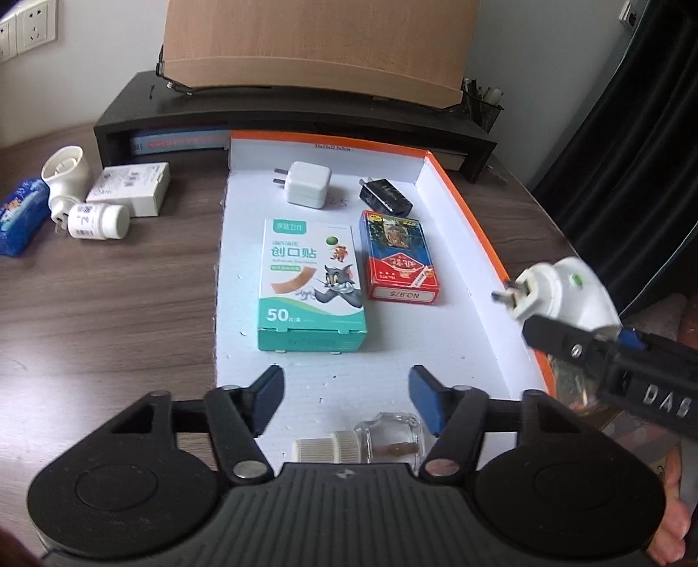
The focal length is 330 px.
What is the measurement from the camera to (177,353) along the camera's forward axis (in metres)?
0.195

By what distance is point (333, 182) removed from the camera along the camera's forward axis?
1.107 ft

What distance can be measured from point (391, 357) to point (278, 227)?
12.8 centimetres

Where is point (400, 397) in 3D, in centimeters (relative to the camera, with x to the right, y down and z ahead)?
(3.6, 6.8, 21.4)

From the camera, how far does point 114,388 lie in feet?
0.549

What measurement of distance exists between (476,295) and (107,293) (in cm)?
31.4

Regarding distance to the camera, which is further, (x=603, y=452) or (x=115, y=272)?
(x=115, y=272)

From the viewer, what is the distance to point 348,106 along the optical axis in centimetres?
31.6

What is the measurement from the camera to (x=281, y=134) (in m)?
0.297

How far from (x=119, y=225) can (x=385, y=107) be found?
315 mm

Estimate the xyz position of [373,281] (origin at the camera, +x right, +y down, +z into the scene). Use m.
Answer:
(0.019, -0.012, 0.244)

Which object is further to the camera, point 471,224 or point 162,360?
point 471,224

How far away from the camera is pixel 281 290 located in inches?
8.07

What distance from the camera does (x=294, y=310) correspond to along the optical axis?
0.199 meters

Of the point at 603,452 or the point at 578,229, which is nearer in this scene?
the point at 603,452

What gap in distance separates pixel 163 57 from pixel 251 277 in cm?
27.3

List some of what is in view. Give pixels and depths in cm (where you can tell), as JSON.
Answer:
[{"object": "small glass bottle", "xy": [386, 438]}, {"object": "teal bandage box", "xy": [309, 286], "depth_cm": 21.2}, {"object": "black charger", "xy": [386, 196], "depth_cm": 31.1}, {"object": "wooden desk", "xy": [109, 305], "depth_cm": 19.9}, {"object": "white pill bottle", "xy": [98, 220], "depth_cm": 20.7}, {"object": "red card pack", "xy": [399, 257], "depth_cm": 26.6}]

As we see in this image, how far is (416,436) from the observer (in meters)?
0.191
